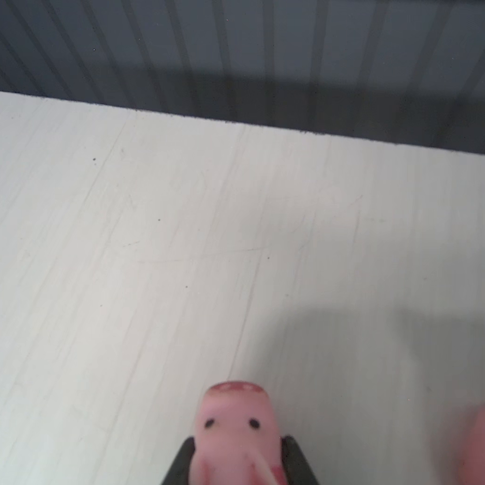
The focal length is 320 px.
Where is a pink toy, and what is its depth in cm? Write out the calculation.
Location: (236, 474)
Edge pixels: (189, 471), (283, 471)
Size in the image = 283 - 189 = 94 px
Real size ~ 2.3 cm
Depth = focal length * real size / size in the image = 320 * 2.3 / 94 = 7.8 cm
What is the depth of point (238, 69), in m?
0.400
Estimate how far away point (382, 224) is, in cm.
12.7
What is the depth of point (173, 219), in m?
0.140
